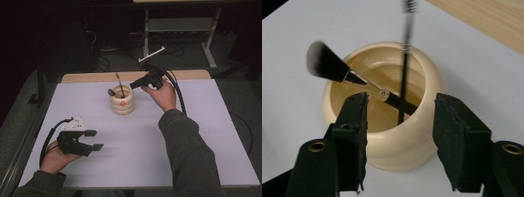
**Find the distance between the surface at (422, 165) and the camera. [cm] Tell me briefly.**
The surface at (422, 165) sits about 23.5 centimeters away.

**Any idea how far the make-up brush at (325, 63) is from the pot at (395, 148) (cm)? Tell me briefly.**
It's about 8.3 centimeters.

**what is distance of the surface at (428, 111) to the camera
[cm] Tell me briefly.**
16.2 centimeters.

**From where this photo was taken, how far away is the pot at (395, 148) (cm)? Tell me briefly.**
Looks like 16.2 centimeters.

**How far is the surface at (373, 52) away from the surface at (282, 157) (cm)? Tell me briefly.**
My estimate is 18.4 centimeters.

